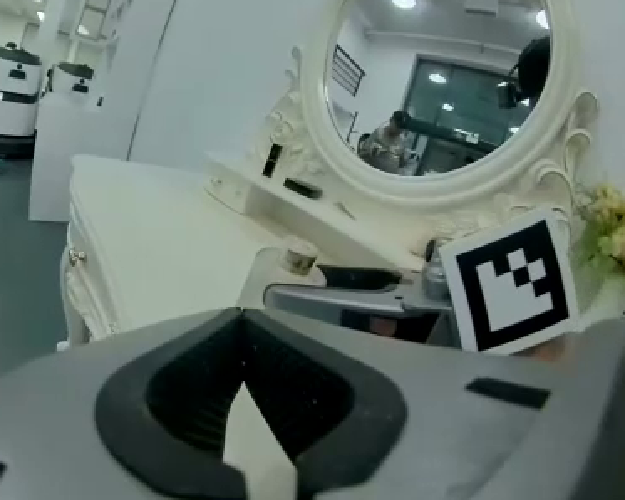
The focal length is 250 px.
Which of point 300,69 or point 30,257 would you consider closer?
point 300,69

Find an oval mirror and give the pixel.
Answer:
[443,59]

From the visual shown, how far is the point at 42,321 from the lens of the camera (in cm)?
71.5

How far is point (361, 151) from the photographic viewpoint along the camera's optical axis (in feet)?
1.658

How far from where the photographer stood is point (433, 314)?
145 mm

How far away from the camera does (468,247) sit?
0.427 feet

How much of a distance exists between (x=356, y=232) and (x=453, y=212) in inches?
6.32

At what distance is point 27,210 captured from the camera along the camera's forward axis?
3.457 feet

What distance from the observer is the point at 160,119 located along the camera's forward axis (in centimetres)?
102.0

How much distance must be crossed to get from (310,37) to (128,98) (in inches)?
51.55

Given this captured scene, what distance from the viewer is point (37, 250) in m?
0.920

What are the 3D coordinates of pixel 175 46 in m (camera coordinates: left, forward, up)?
(0.680, 0.911, 1.057)

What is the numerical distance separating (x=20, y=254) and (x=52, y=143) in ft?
2.269

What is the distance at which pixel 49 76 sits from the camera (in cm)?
128.2

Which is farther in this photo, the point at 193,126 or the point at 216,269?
the point at 193,126

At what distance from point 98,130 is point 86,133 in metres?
0.078

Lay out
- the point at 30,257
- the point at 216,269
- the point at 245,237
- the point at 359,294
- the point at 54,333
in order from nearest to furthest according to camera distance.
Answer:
the point at 359,294
the point at 216,269
the point at 245,237
the point at 54,333
the point at 30,257

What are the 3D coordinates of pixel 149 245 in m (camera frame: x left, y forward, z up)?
(0.217, 0.301, -0.003)
